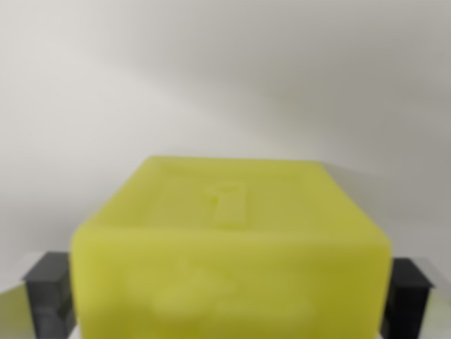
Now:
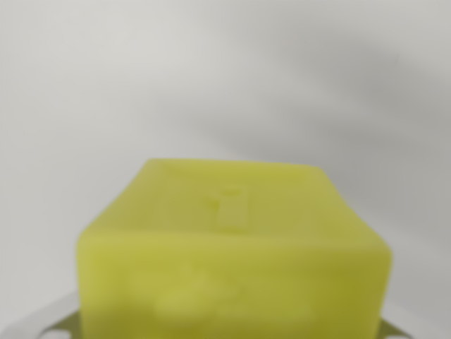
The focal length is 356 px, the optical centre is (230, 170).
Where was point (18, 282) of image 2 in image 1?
out of view
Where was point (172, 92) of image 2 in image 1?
[62, 138]
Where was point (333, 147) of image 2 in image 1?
out of view
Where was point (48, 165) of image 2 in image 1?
out of view
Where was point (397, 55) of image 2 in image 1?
out of view
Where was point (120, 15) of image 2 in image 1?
out of view
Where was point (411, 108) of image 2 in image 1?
out of view
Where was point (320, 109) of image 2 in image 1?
out of view
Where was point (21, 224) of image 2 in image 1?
out of view
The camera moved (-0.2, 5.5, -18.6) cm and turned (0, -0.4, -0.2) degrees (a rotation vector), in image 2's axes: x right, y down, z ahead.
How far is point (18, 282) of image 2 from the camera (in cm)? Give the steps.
In image 1: out of view, so can't triangulate
Depth by eye: about 34.4 cm
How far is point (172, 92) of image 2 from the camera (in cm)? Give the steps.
In image 1: (62, 138)
Lens distortion: small
Without the rotation = (62, 138) rotated by (0, 0.4, 0.2) degrees = (65, 138)
Disparity in x = 65 - 172 = -107 px
Pixels from centre = 65 - 230 = -165 px
Depth = (focal length * move right - pixels from centre * move ahead) / disparity = (356 * (-0.2) - (-165) * (-18.6)) / (-107) = (-71.2 - 3069) / (-107) = -3140.2 / (-107) = 29.3 cm
